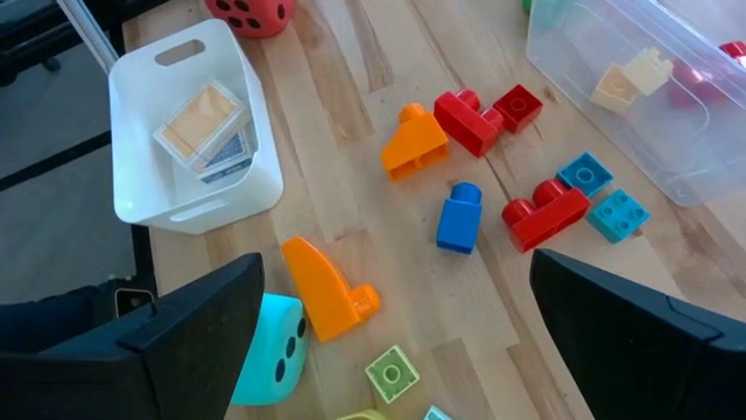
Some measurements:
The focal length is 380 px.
Which is safer from a crop that removes the top part of the photo, the green block near (392, 372) or the red studded plastic block near (519, 105)?

The green block.

If the green block near (392, 372) were stacked directly on top of the red studded plastic block near (519, 105), which way would the green block near (392, 372) have to shift sideways in the image: left or right?

Right.

In standard image coordinates, is the x value of the red die near (258, 18) greater than half the image width?

No.

Cutting away the image from the bottom up, is the green block near (392, 372) gone before the red studded plastic block near (519, 105)?

Yes.

When passing the red die near (258, 18) over to the green block near (392, 372), does the object travel leftward in the photo?

No.

